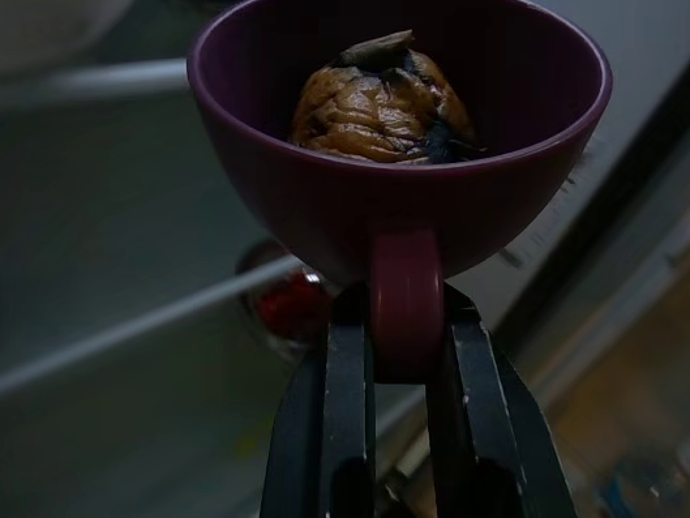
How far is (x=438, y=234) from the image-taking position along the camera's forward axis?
0.331ft

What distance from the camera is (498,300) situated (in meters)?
0.510

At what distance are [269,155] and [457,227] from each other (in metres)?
0.038

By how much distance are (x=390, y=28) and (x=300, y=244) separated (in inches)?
3.67

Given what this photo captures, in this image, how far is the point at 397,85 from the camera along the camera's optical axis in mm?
148

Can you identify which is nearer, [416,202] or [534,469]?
[534,469]

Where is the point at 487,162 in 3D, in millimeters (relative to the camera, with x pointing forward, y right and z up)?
(89, 24, 16)

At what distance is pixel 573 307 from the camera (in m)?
0.473

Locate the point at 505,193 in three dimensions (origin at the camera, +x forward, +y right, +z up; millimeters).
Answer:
(96, 29, 12)

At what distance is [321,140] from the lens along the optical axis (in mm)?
142

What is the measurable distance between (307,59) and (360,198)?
98 millimetres

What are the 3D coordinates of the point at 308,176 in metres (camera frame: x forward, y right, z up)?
(0.094, -0.006, 0.015)

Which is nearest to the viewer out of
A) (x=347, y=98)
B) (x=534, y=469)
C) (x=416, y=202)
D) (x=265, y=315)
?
(x=534, y=469)

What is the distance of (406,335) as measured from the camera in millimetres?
84

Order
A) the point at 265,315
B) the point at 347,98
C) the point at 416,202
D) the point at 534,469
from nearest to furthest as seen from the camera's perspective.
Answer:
the point at 534,469 → the point at 416,202 → the point at 347,98 → the point at 265,315

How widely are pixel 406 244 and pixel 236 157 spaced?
0.127 feet

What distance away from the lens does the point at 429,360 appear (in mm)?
85

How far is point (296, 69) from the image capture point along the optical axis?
173 mm

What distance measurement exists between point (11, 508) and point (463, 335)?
23.70 inches

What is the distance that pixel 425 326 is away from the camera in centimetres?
8.4

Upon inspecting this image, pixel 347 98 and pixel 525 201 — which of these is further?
pixel 347 98

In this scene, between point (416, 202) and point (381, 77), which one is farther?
point (381, 77)

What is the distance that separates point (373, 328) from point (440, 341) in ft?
0.035
